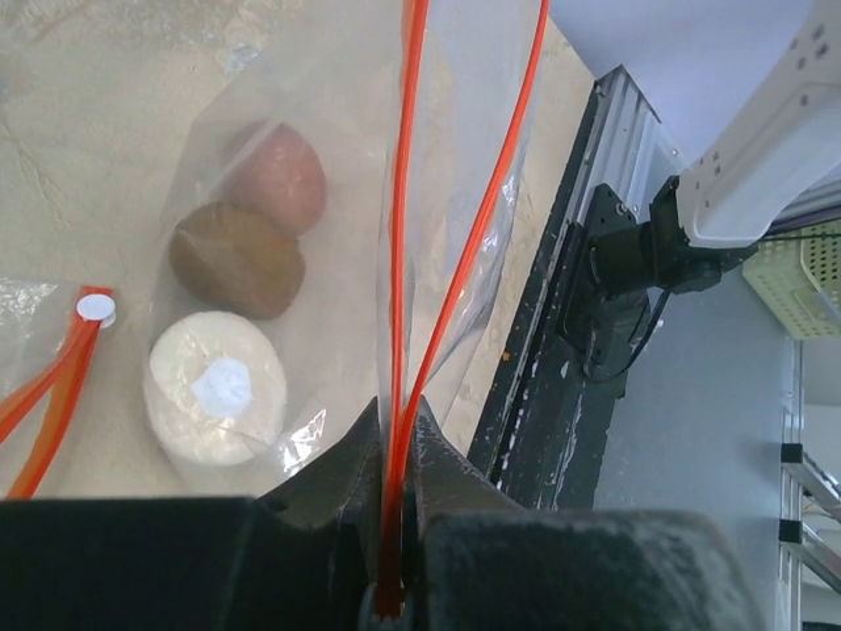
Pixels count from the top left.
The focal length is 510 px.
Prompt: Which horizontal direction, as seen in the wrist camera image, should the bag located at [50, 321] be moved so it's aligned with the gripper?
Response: right

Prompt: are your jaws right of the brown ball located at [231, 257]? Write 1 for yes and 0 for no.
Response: 1

